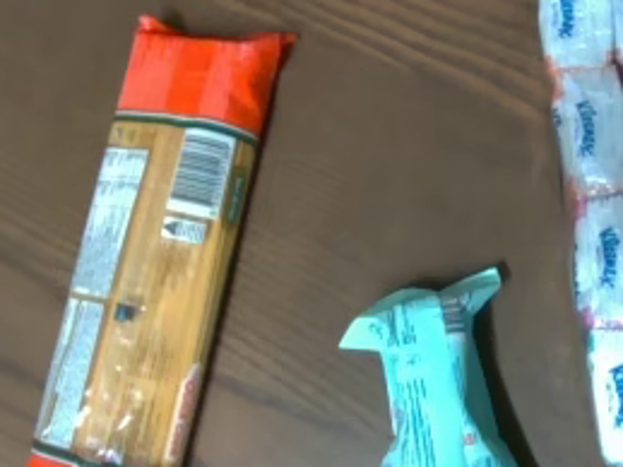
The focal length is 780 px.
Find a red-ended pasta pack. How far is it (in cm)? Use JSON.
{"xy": [155, 309], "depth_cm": 39.7}
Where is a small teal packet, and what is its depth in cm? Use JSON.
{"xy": [436, 417], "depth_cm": 33.9}
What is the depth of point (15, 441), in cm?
44.3
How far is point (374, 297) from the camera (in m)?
0.401
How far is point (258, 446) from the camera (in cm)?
40.5
